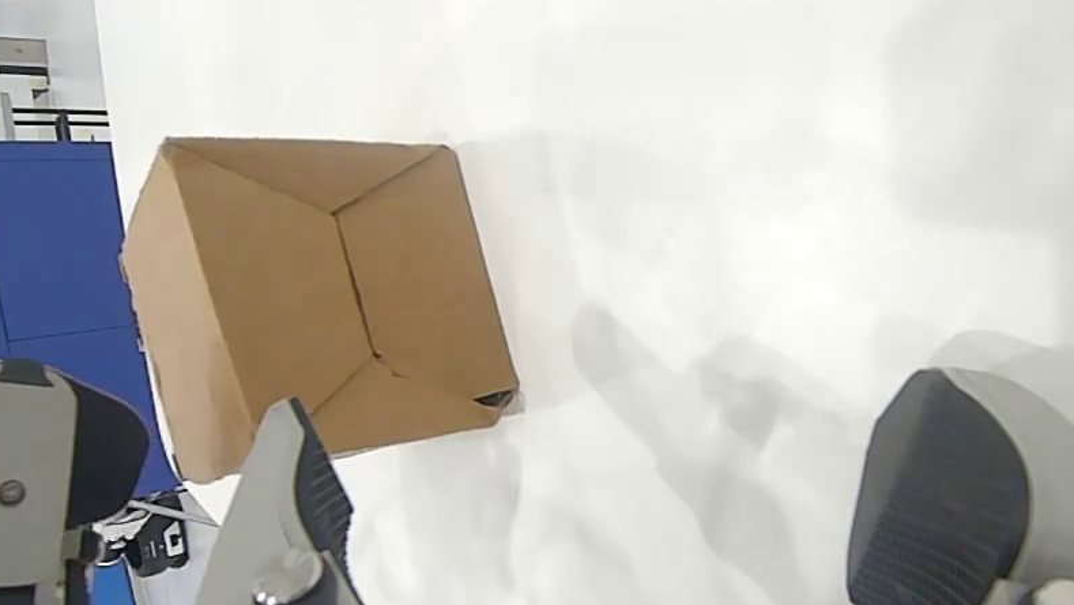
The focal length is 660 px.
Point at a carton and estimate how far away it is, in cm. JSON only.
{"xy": [327, 300], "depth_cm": 17.4}
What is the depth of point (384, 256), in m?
0.185
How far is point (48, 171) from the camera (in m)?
0.976
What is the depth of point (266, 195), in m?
0.165
